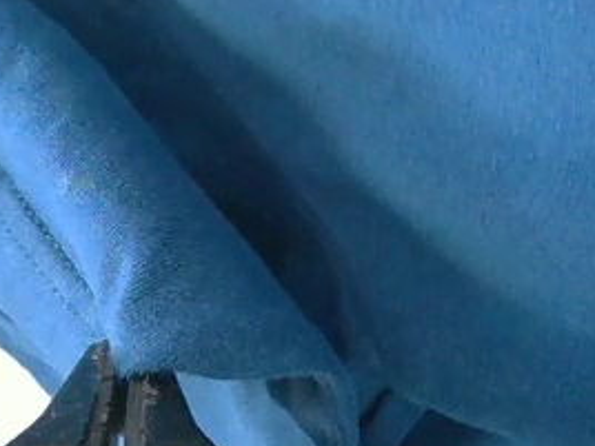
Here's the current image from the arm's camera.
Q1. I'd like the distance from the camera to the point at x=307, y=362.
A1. About 140 millimeters.

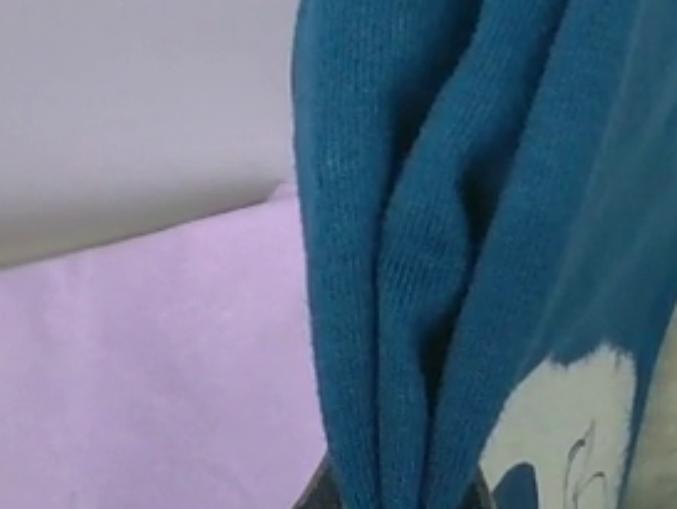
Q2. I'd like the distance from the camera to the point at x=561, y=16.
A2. About 113 millimeters.

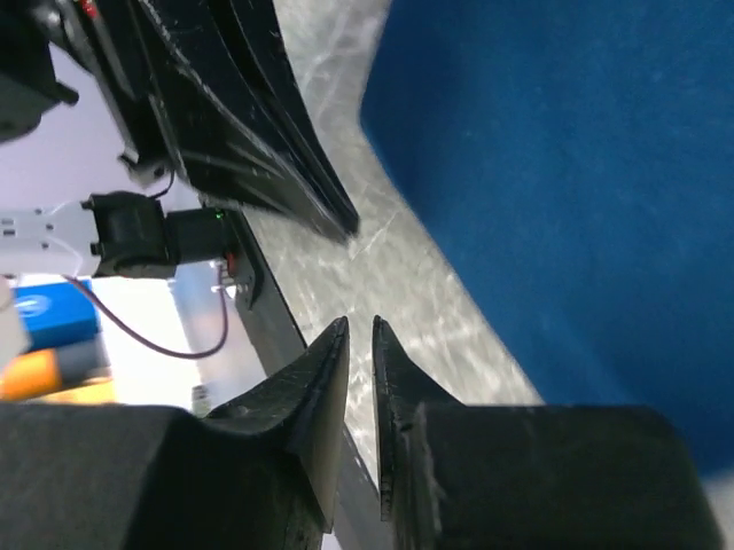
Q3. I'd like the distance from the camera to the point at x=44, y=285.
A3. About 2527 millimeters.

